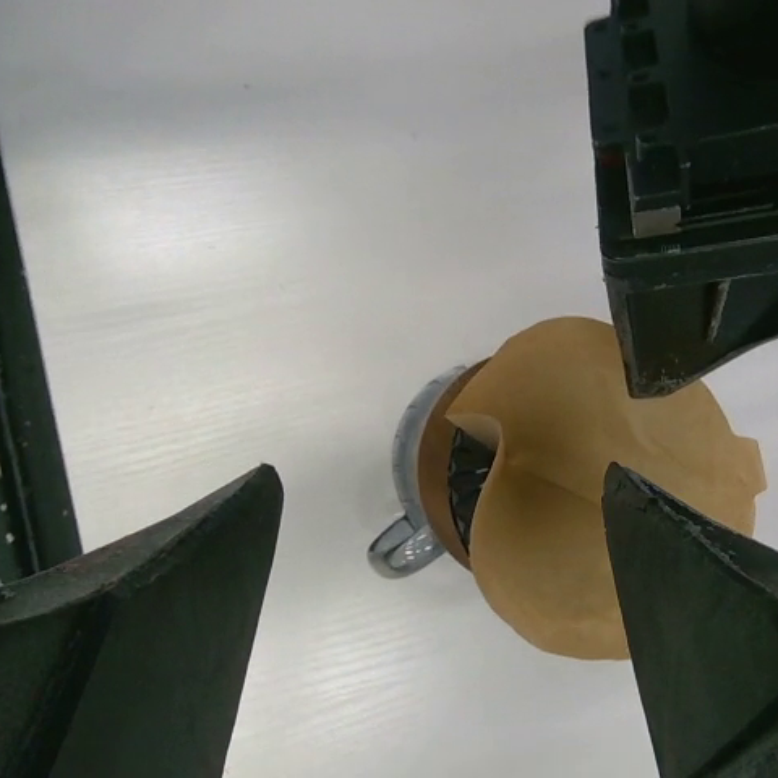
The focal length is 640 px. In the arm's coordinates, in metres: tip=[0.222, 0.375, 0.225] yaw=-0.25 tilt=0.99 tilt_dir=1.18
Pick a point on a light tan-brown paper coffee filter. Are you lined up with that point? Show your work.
Light tan-brown paper coffee filter: at (550, 404)
Spot straight below the gripper: (365, 469)
Offset right in the picture: about 0.040 m
Offset up in the picture: about 0.022 m
Picture right, in the arm's axes = (cos(yaw), sin(yaw)) = (cos(-0.25), sin(-0.25)) = (0.969, -0.247)
Picture up, in the arm's axes = (-sin(yaw), cos(yaw)) = (0.247, 0.969)
Move = offset right * picture right + offset up * picture up = 0.040 * (0.969, -0.247) + 0.022 * (0.247, 0.969) = (0.044, 0.011) m
Target = tip + move = (0.222, 0.375) + (0.044, 0.011) = (0.266, 0.386) m
Distance to move = sqrt(0.044^2 + 0.011^2) = 0.045 m
Lined up (within 0.02 m)? 0.045 >= 0.02, so no
